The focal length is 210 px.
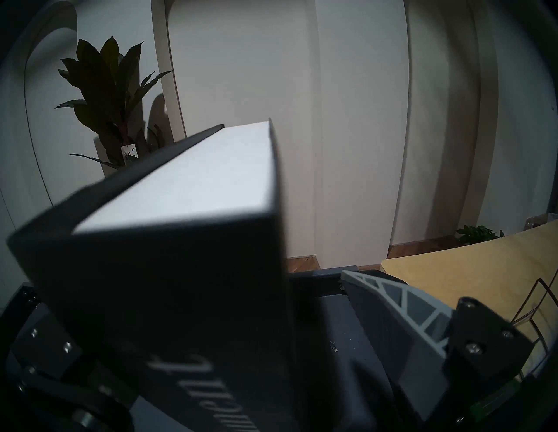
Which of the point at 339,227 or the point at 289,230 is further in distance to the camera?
the point at 289,230

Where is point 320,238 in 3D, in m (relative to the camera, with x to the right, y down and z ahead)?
(0.316, 0.163, 1.476)

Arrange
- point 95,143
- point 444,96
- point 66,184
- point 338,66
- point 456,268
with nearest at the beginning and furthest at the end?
point 456,268 → point 338,66 → point 95,143 → point 444,96 → point 66,184

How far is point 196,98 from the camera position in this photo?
1.178m

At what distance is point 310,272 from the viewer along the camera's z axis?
0.302 metres

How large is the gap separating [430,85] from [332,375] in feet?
5.562

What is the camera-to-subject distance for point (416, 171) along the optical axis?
1439 mm

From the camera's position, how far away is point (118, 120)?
87.3 centimetres

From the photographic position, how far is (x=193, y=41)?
1035 millimetres

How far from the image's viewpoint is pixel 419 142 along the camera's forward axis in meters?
1.349

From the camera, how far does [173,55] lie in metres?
1.060

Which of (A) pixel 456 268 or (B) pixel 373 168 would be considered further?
(B) pixel 373 168

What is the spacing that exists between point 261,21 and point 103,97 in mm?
898

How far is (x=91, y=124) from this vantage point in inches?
31.26

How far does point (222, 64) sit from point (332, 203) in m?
1.036

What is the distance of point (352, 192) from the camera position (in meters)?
1.281

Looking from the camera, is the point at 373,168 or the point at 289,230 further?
the point at 289,230

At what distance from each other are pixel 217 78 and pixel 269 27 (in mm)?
403

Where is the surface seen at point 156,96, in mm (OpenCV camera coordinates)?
(-606, -605, 986)

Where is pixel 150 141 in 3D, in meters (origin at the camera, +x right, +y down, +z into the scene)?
(-0.647, -0.379, 1.036)

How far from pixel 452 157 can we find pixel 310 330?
179.6 centimetres

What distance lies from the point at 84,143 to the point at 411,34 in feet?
7.325

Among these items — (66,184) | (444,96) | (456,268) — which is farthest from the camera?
(66,184)
